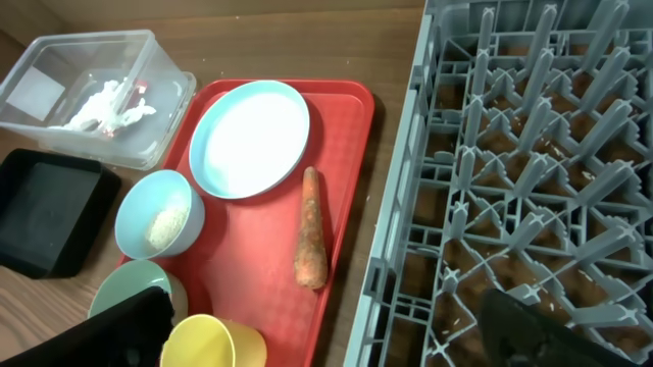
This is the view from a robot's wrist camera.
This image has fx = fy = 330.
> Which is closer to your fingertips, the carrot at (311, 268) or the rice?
The carrot
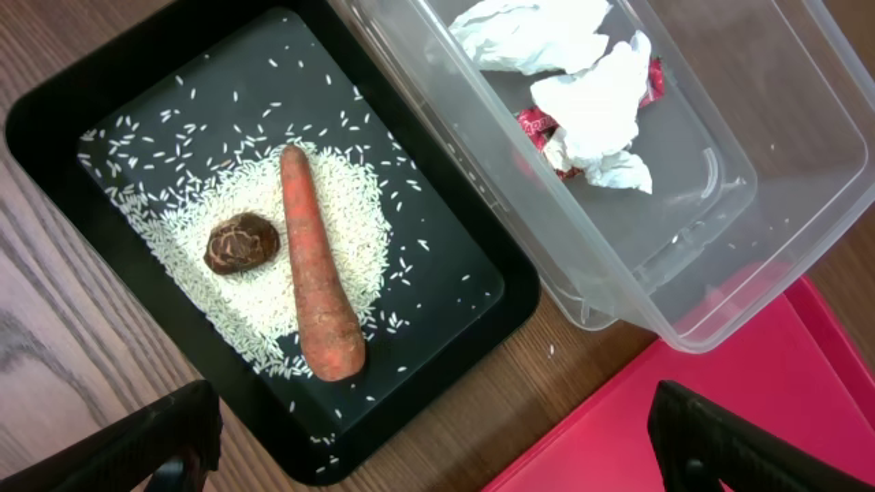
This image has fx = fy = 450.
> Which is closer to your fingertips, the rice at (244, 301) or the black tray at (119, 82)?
The rice
